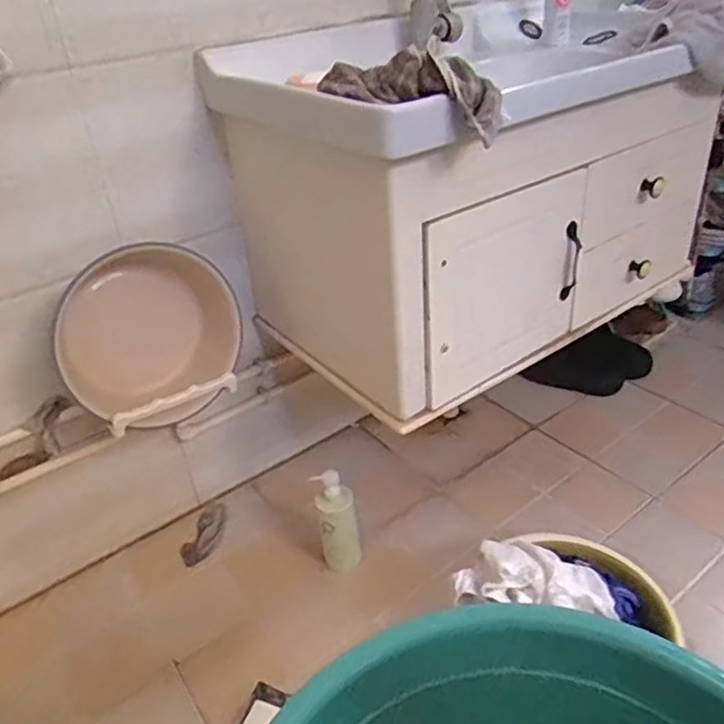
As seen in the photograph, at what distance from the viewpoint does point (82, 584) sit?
4.121 feet

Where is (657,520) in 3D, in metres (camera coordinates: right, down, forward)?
(0.585, 0.314, 1.284)

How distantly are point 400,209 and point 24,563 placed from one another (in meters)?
0.963

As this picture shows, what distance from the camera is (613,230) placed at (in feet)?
3.618

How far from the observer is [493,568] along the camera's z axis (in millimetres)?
941

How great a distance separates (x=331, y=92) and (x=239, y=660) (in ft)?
2.870

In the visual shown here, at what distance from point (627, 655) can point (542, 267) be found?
0.668 metres

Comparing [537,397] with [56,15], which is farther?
[537,397]

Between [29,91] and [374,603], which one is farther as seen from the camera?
[374,603]

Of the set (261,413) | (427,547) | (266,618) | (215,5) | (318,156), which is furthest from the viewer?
(261,413)

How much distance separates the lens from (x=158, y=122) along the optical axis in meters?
0.988

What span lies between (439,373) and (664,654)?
1.731 ft

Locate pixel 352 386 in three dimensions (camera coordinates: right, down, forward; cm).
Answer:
(-1.6, 4.0, 106.3)

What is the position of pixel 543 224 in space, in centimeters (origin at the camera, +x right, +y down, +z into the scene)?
(28.2, -21.4, 98.7)

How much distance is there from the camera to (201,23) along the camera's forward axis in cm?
96.0

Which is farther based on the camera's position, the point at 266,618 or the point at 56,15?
the point at 266,618

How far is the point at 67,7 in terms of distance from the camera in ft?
2.826

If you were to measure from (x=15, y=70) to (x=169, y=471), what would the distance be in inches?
30.56

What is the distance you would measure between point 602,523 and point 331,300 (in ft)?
2.367

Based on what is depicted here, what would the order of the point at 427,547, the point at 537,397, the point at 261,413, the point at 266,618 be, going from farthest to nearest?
1. the point at 537,397
2. the point at 261,413
3. the point at 427,547
4. the point at 266,618

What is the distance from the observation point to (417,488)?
4.782 ft

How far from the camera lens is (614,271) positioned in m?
1.144

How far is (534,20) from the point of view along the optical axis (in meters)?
1.287
